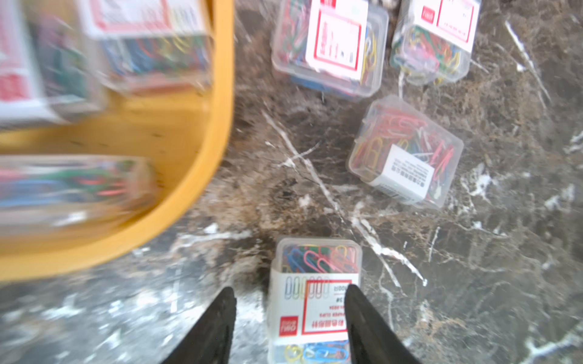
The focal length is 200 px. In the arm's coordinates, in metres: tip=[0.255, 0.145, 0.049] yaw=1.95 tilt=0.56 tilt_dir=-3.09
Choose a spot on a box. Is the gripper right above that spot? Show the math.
Box: at (315, 284)
Going straight down, the gripper lands at: (285, 281)
Error right in the picture ≈ 0.018 m
Error up in the picture ≈ -0.003 m
Picture right, in the arm's axes = (cos(yaw), sin(yaw)) = (cos(1.95), sin(1.95)) = (-0.370, 0.929)
Picture up, in the arm's axes = (-sin(yaw), cos(yaw)) = (-0.929, -0.370)
Move = error right * picture right + error up * picture up = 0.018 * (-0.370, 0.929) + (-0.003) * (-0.929, -0.370) = (-0.004, 0.018) m
Target = tip + move = (0.255, 0.145) + (-0.004, 0.018) = (0.251, 0.163) m
Length of the move = sqrt((-0.004)^2 + 0.018^2) = 0.018 m
Lined up (within 0.02 m)? 0.018 < 0.02, so yes
